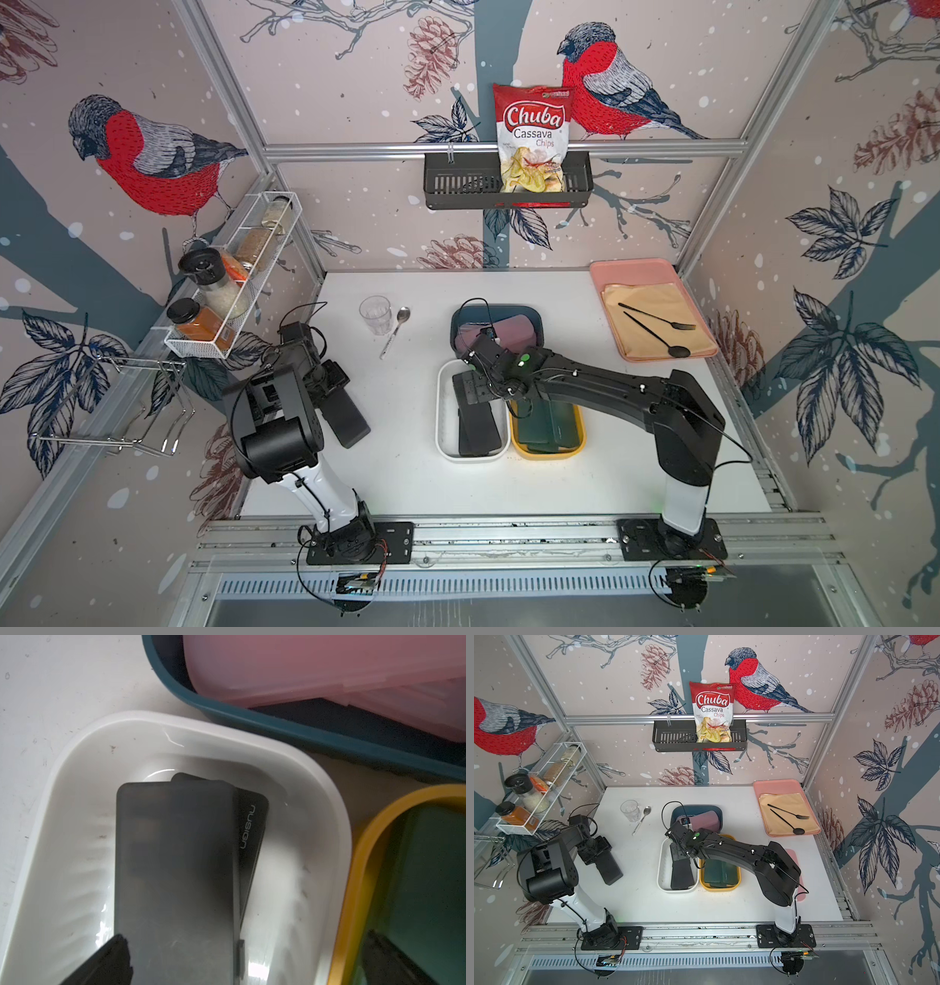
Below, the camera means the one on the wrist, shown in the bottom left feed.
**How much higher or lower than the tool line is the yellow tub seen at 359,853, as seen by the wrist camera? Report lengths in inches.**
Up: 0.5 in.

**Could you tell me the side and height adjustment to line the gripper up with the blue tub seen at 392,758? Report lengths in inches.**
Right: 2.8 in, up: 2.0 in.

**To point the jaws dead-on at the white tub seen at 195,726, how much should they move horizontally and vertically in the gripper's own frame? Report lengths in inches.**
Left: 1.1 in, up: 2.4 in.

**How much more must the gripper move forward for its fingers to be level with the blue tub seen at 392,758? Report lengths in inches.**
Roughly 2.3 in.

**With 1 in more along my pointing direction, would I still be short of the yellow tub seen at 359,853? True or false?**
True.

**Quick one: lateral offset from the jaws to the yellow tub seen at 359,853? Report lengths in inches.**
Right: 2.1 in.

